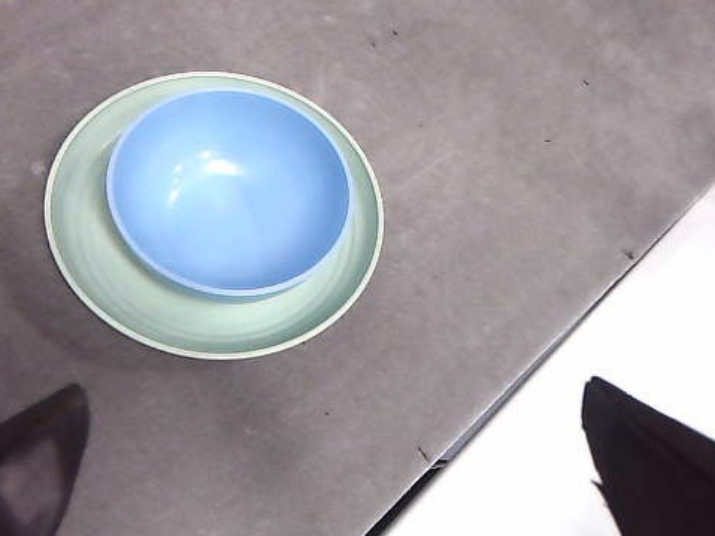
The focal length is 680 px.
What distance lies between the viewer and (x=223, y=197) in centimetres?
43.0

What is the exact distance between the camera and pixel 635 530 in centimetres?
10.7

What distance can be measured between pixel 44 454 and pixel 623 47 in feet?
2.001

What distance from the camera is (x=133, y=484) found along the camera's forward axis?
1.154 ft

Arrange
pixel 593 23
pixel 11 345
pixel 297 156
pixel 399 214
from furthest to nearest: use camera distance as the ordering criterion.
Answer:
pixel 593 23
pixel 399 214
pixel 297 156
pixel 11 345

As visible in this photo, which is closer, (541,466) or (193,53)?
(541,466)

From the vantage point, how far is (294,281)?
1.271 feet

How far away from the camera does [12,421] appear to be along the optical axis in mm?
105

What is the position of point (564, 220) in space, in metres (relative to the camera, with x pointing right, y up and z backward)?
(0.150, 0.035, -0.496)

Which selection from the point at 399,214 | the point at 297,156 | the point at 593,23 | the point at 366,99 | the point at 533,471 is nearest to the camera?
the point at 533,471

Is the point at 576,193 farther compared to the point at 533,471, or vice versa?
the point at 576,193

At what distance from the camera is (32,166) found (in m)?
0.416

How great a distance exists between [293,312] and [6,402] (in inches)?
6.23

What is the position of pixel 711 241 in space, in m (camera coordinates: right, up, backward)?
(0.265, 0.021, -0.518)

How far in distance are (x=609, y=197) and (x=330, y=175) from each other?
226mm

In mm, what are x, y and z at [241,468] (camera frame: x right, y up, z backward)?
(-63, -107, -368)

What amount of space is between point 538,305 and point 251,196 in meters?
0.203

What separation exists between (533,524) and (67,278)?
291 millimetres

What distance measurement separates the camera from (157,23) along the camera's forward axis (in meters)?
0.487

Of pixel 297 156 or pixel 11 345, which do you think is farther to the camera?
pixel 297 156

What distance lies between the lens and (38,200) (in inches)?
16.04

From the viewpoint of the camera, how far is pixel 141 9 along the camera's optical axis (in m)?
0.489

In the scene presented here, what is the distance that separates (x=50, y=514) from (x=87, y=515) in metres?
0.260
